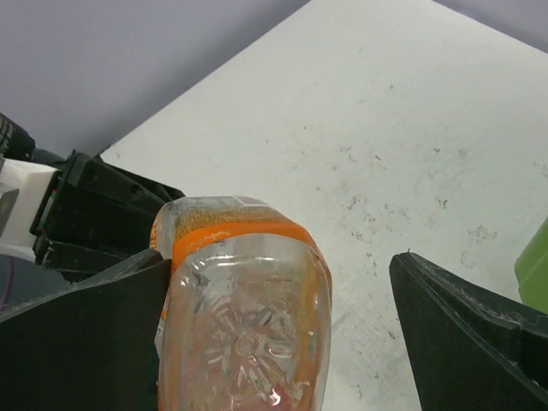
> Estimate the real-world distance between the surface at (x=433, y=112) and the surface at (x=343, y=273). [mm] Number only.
318
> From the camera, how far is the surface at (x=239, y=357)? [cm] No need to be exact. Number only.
15
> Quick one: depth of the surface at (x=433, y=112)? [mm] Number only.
645
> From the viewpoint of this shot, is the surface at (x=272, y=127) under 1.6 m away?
yes
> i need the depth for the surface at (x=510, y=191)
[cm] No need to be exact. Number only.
55
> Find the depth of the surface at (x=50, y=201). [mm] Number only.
276
